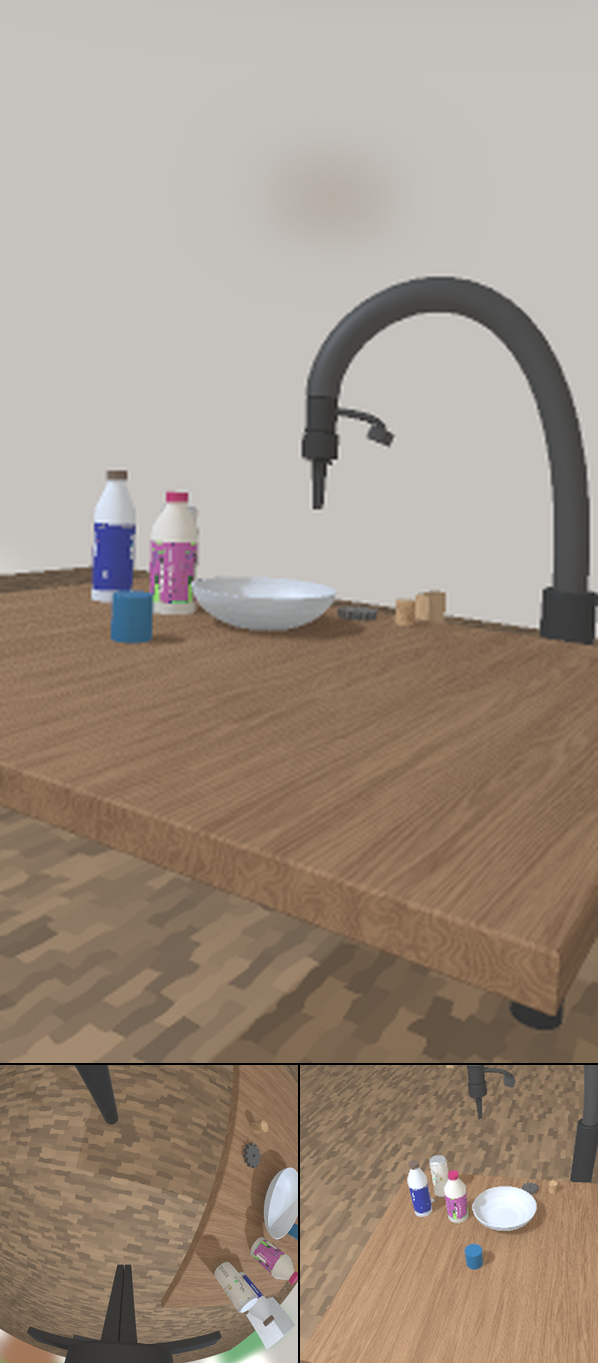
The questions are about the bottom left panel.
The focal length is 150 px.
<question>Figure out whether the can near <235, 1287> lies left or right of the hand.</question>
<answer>right</answer>
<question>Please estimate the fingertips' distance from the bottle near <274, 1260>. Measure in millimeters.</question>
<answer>352 mm</answer>
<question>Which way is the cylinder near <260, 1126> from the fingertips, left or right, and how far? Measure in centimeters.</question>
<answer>right: 26.7 cm</answer>
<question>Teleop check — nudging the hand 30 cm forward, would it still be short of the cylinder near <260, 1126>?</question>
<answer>nope</answer>
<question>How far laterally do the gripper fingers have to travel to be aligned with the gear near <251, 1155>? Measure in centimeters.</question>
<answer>right: 25.5 cm</answer>
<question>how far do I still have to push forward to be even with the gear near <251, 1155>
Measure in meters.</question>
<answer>0.134 m</answer>
